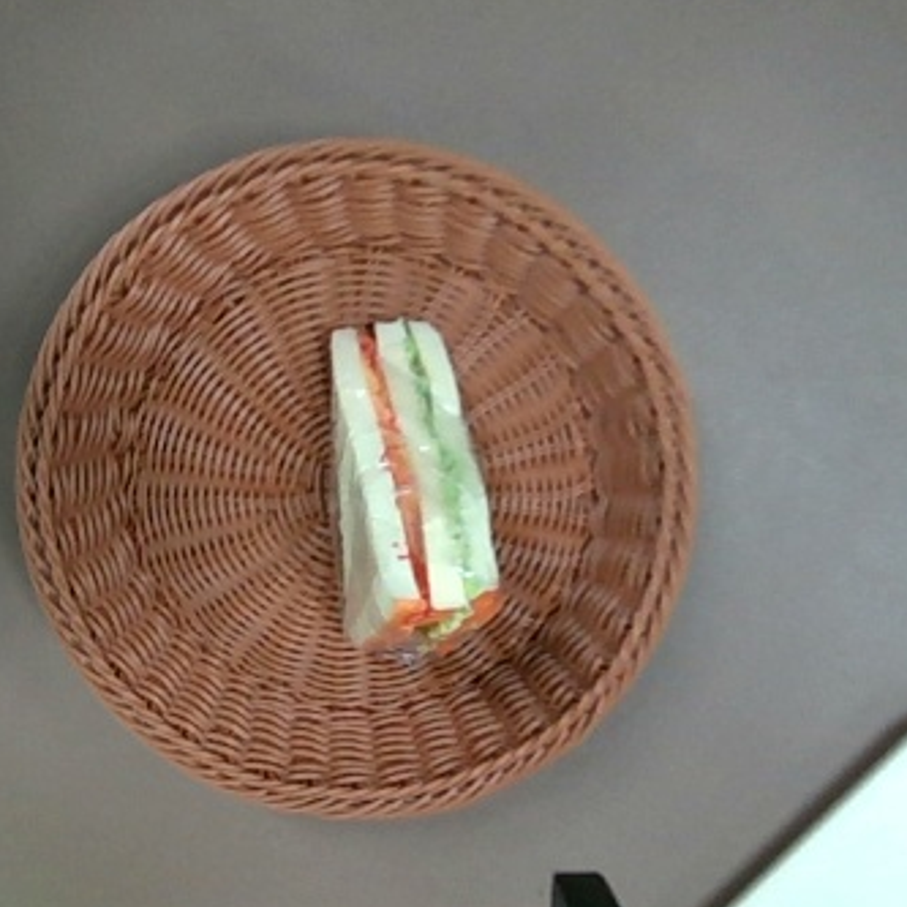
<question>Need depth of the sandwich at (407, 483) from the camera. Answer in a sentence.</question>
<answer>As far as I can tell, the sandwich at (407, 483) is 412 mm from the camera.</answer>
<question>Work out how far the reddish-brown wicker basket at (178, 420) is from the camera's viewpoint. Answer in a sentence.</question>
<answer>The estimated depth of the reddish-brown wicker basket at (178, 420) from the camera is 492 mm.</answer>
<question>What's the minimum gripper opening that fits around the reddish-brown wicker basket at (178, 420)? Answer in a sentence.</question>
<answer>The width of the reddish-brown wicker basket at (178, 420) is 291 mm.</answer>
